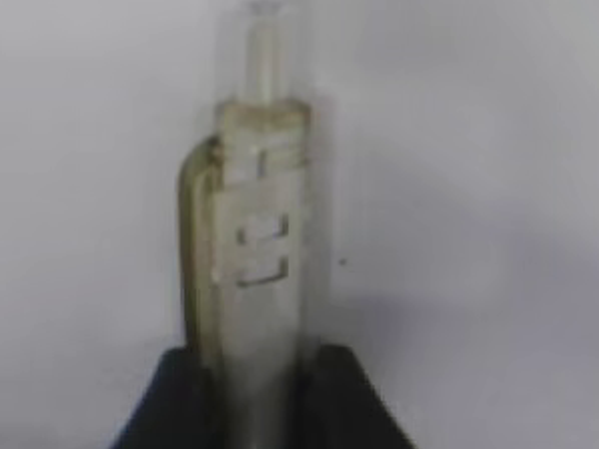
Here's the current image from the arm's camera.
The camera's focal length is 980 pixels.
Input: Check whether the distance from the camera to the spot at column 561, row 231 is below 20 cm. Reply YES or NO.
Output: YES
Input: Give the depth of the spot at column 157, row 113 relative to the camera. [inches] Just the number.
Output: 4.5
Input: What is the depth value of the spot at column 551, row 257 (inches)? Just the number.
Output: 4.6
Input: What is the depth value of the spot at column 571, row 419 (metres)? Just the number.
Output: 0.123
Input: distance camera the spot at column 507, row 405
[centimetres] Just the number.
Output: 12.3
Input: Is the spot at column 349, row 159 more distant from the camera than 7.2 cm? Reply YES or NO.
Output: YES
